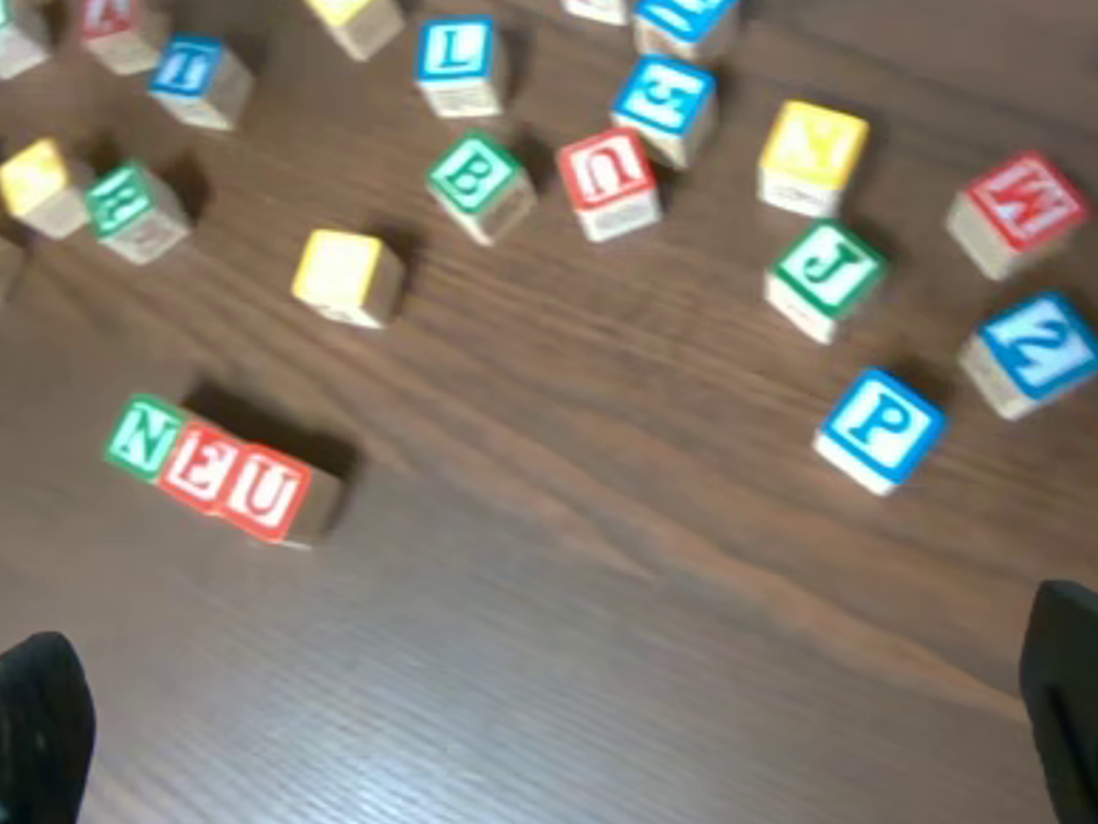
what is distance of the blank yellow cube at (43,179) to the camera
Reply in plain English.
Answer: Around 42.3 centimeters.
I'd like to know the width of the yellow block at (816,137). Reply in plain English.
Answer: The yellow block at (816,137): about 3.3 centimeters.
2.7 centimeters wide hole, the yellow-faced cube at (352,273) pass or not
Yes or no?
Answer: no
